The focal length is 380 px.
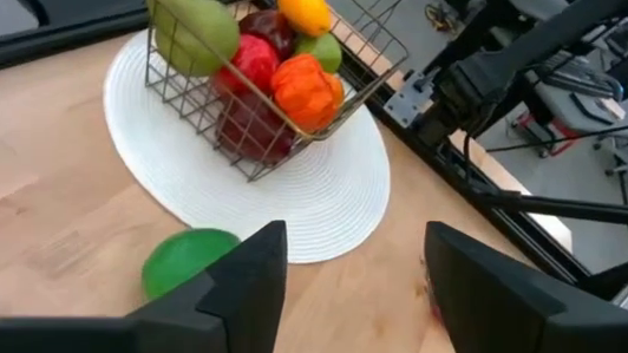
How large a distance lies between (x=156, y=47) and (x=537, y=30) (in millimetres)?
486

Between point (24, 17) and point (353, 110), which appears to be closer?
point (353, 110)

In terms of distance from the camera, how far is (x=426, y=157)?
0.610 metres

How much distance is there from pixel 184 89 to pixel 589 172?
12.627 ft

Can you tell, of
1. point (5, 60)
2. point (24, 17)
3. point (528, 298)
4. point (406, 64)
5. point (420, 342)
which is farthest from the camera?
point (406, 64)

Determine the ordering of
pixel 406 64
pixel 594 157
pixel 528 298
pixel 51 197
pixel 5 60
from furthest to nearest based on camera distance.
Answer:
1. pixel 594 157
2. pixel 406 64
3. pixel 5 60
4. pixel 51 197
5. pixel 528 298

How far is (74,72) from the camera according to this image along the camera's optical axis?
1.264 ft

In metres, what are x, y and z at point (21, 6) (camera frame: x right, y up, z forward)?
(-1.018, 0.593, 1.327)

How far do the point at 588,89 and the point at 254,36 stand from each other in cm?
105.4

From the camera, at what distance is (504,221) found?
0.605m

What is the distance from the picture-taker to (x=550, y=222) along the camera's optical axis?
0.712 meters

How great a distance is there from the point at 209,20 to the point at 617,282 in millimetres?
665

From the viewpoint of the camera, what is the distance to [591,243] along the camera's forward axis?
2.629 meters

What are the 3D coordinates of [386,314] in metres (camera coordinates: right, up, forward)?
(0.079, -0.150, 0.414)

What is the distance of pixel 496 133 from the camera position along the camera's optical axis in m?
2.915

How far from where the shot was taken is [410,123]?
613 mm

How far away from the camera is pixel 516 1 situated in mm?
1008

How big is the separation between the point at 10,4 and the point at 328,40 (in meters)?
1.404

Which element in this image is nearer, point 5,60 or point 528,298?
point 528,298

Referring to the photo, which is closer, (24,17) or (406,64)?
(24,17)

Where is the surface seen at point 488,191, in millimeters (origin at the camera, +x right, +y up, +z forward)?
(275, -24, 598)

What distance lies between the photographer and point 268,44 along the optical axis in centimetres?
43.7

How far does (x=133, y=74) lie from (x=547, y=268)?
65.7cm
